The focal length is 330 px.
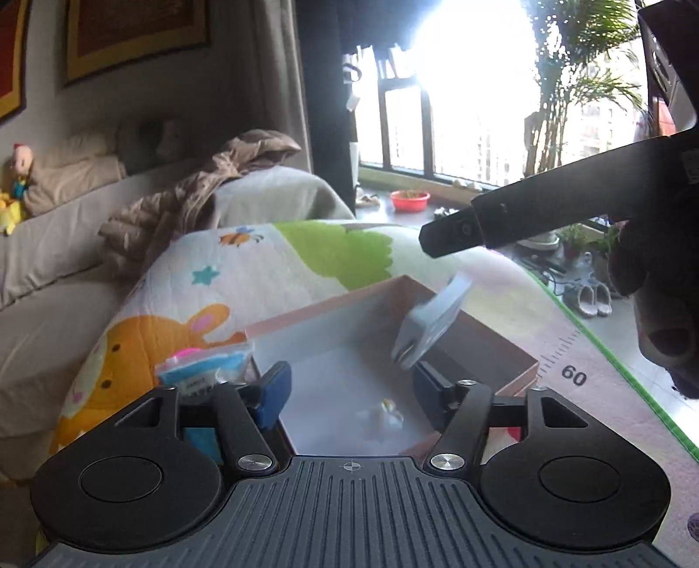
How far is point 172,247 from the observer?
54.9 centimetres

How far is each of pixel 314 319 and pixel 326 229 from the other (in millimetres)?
268

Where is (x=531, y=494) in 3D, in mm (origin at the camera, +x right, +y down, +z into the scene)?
(34, 39, 46)

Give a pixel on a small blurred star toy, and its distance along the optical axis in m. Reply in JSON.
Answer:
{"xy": [379, 417], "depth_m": 0.279}

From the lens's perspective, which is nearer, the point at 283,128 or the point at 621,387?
the point at 621,387

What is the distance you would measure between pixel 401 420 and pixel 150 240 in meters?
0.800

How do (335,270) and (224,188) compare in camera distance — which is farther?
(224,188)

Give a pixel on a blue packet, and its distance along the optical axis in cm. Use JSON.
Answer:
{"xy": [205, 371], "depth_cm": 24.4}

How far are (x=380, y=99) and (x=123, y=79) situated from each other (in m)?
2.742

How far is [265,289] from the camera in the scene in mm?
465

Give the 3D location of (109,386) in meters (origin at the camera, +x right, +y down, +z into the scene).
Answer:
(-0.302, 0.123, 0.314)

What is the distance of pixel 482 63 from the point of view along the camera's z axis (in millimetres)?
1829

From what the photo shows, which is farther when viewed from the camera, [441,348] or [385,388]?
[441,348]

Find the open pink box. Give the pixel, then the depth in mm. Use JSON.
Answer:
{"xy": [515, 349], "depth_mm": 247}

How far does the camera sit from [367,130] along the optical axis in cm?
346.6

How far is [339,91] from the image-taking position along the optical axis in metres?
1.122

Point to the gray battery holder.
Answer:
(430,325)

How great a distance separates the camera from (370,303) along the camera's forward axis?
1.218 feet

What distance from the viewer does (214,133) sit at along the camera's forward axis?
3.795 ft

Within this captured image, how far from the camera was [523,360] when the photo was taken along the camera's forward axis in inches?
9.40

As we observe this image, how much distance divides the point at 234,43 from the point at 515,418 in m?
1.401
